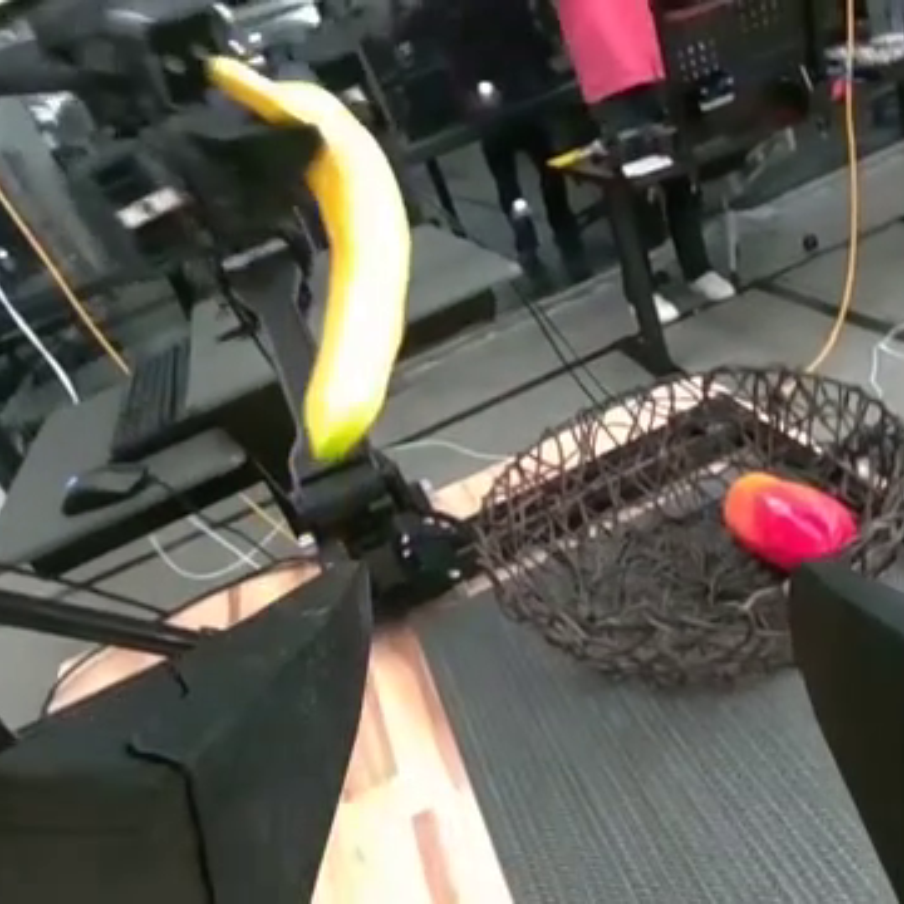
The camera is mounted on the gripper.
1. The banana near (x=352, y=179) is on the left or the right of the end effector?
Left, I think.
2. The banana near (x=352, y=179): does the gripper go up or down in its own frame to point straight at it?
Go up.
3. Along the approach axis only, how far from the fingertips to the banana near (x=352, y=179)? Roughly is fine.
Roughly 33 cm ahead of the tips.
